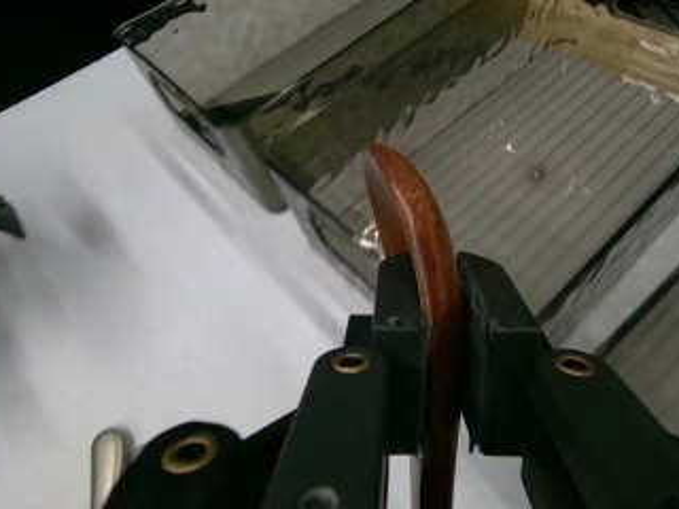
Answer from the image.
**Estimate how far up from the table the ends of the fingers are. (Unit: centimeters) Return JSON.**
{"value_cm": 12.5}

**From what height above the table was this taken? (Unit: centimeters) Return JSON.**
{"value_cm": 22.2}

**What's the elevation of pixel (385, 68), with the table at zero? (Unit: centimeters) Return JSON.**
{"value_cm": 5.3}

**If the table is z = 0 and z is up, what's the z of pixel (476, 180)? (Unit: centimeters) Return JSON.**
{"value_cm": 0.0}

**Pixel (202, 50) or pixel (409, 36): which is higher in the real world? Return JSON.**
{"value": "pixel (409, 36)"}

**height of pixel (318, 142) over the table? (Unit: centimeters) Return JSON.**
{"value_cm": 4.0}

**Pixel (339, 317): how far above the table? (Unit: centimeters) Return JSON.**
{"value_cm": 0.0}

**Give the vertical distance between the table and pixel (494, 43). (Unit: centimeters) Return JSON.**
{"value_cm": 2.3}

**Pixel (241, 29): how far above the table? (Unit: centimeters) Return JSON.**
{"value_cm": 3.4}

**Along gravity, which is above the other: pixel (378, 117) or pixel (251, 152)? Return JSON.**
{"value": "pixel (251, 152)"}

